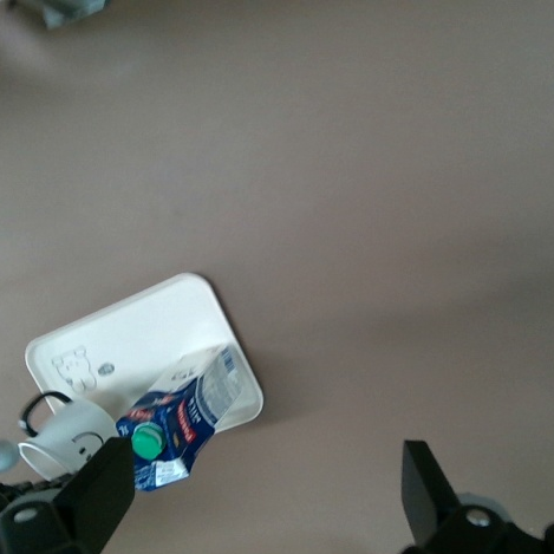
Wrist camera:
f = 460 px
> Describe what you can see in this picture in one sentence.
A white tray with a bear drawing sits on a plain beige-grey surface, with a blue and white carton and a white mug at its lower edge and black gripper fingers at the bottom of the view.
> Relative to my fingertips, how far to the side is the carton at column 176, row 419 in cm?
left: 11.2 centimetres
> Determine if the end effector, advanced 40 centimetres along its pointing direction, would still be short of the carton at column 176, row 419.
no
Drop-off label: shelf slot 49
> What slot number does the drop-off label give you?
Slot 49
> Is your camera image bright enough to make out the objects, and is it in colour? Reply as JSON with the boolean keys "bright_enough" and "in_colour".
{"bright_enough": true, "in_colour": true}
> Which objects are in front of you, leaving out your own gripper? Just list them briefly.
White tray, blue and white carton, white mug
